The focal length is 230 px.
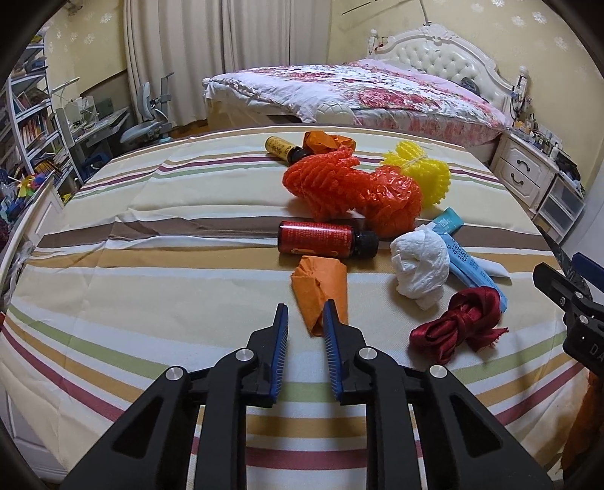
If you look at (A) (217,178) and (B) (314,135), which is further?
(A) (217,178)

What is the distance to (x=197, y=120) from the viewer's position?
2.170 m

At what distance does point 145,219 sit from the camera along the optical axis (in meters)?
0.201

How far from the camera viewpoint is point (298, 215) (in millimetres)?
201

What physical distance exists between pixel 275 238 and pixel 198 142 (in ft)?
0.933

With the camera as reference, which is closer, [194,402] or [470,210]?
[194,402]

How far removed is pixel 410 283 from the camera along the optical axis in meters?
0.134

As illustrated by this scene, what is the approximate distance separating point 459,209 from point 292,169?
7.31 inches

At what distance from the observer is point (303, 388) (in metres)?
0.111

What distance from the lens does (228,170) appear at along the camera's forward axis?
0.257m

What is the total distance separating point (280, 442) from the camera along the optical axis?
90 mm

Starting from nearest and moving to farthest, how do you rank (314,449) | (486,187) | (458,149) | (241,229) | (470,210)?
(314,449)
(241,229)
(470,210)
(486,187)
(458,149)

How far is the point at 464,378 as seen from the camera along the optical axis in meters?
0.106

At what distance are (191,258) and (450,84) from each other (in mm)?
2092

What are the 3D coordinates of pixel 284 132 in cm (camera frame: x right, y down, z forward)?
(-3.4, -19.4, 33.7)

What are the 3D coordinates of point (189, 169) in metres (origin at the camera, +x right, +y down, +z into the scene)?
(-0.155, -0.113, 0.268)

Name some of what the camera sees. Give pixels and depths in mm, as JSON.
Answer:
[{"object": "orange wrapper", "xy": [325, 141], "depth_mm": 200}, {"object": "red bottle", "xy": [321, 239], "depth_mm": 156}, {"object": "dark red ribbon", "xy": [457, 324], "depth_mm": 109}, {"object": "small yellow bottle", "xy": [281, 147], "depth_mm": 258}, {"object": "orange crumpled paper", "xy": [321, 287], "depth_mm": 138}, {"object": "striped cloth", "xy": [151, 264], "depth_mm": 164}]

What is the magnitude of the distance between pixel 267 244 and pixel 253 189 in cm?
8.0
